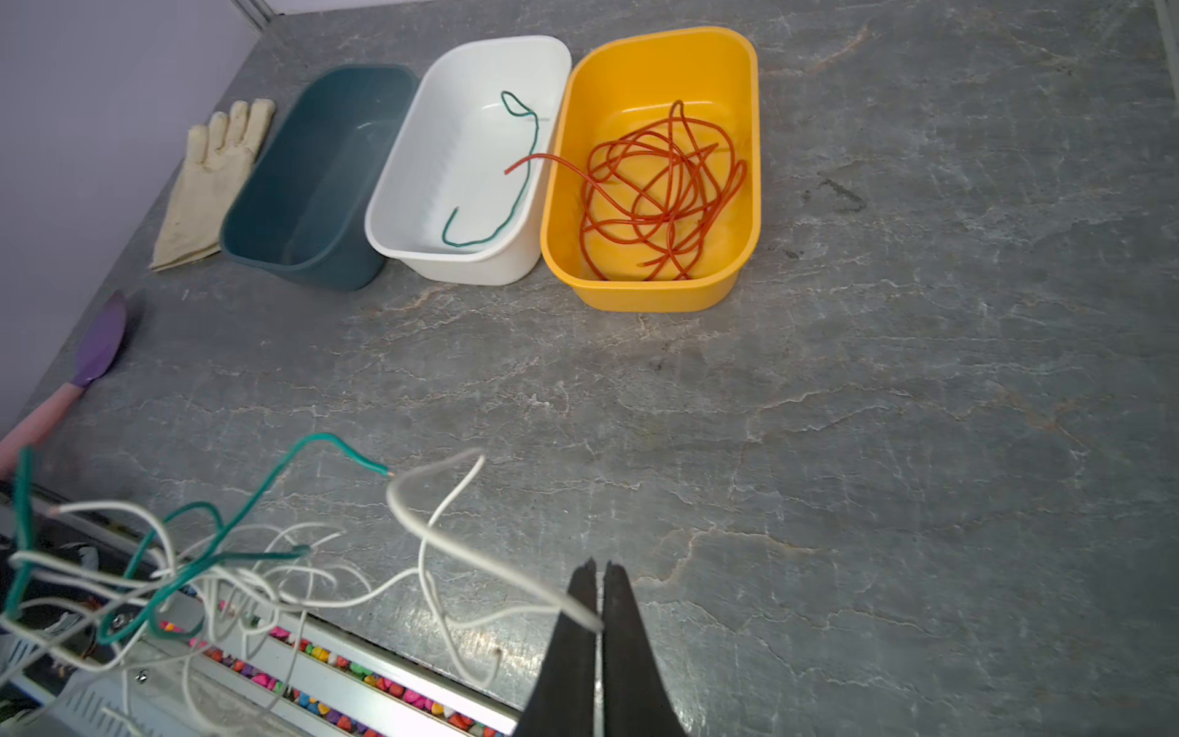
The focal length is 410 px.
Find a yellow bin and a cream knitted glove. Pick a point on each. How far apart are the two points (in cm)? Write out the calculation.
Yellow bin: at (697, 65), depth ≈ 38.4 cm
Cream knitted glove: at (227, 142), depth ≈ 58.1 cm
Gap in the image plane ≈ 61.4 cm
Depth gap = 58.1 − 38.4 = 19.7 cm
Distance = √(gap in the image plane² + depth gap²) = √(61.4² + 19.7²) = 64.5 cm
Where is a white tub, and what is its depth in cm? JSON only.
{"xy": [460, 139], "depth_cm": 47.1}
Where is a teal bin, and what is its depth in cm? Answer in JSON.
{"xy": [292, 231], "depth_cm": 47.8}
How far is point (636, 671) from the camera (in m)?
0.064
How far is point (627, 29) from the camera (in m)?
0.484
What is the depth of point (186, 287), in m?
0.506
